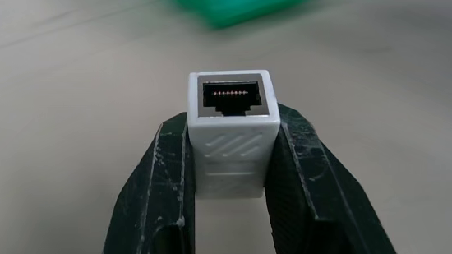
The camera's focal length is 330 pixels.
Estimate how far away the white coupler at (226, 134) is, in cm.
7.4
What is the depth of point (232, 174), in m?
0.08
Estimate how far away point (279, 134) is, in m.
0.07
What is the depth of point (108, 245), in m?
0.06
